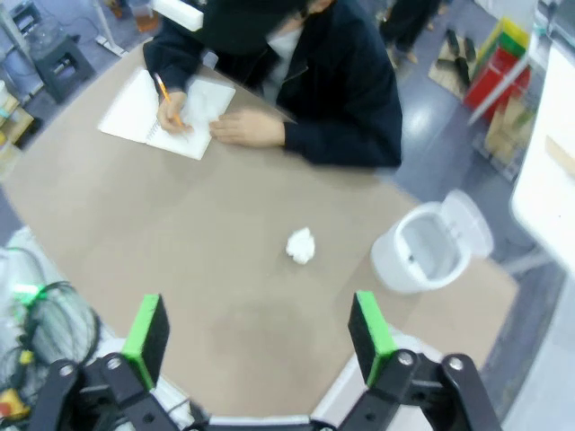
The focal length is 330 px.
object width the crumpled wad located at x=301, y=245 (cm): 5.5
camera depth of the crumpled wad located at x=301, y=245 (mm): 601
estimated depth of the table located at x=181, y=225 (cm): 62.8
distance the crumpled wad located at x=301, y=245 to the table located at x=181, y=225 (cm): 24.1
